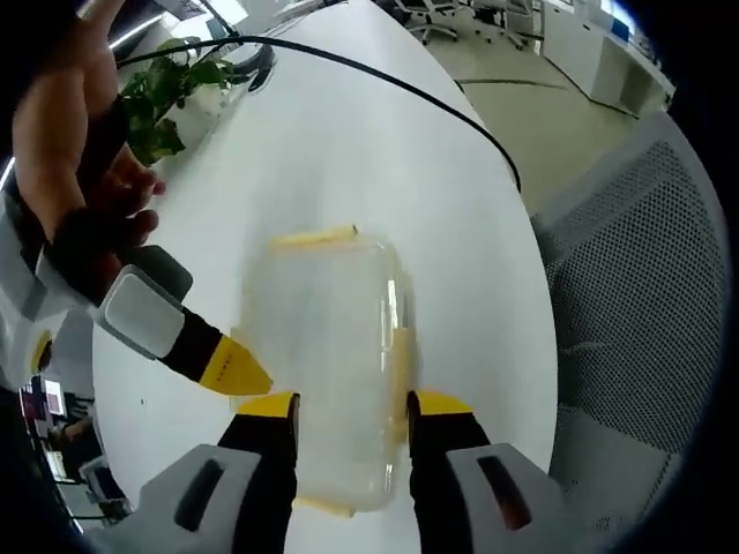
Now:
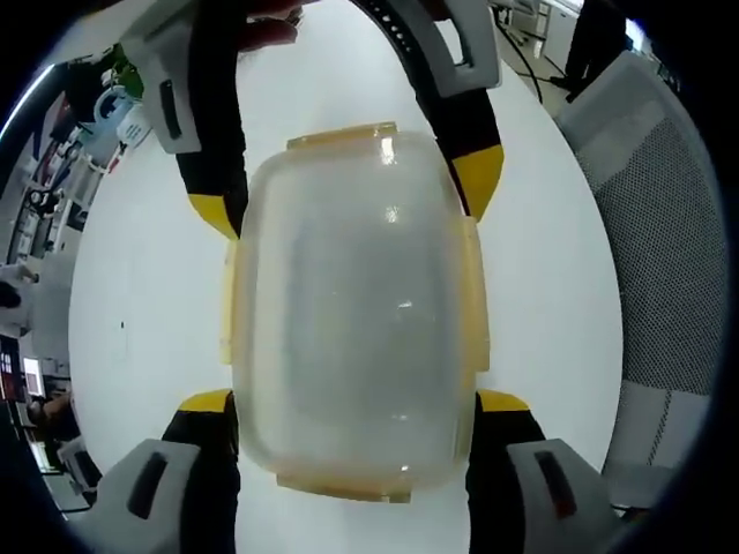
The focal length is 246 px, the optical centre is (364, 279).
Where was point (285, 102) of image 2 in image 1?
[241, 217]
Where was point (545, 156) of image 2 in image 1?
[498, 297]
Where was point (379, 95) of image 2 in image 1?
[319, 219]
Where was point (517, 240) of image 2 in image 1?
hidden
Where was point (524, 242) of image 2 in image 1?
hidden
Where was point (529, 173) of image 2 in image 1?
[466, 331]
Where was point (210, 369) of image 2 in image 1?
hidden
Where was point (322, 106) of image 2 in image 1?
[269, 234]
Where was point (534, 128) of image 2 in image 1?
[494, 250]
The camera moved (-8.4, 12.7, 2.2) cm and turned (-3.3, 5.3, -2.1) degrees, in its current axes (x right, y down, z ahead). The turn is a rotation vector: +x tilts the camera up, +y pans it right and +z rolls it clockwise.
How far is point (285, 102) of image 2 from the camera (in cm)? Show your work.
In image 1: (241, 217)
Lens distortion: too large to triangulate
Depth by eye ≈ 24.6 cm
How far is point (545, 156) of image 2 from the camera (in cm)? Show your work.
In image 1: (498, 297)
Lens distortion: too large to triangulate
Depth by eye ≈ 16.6 cm
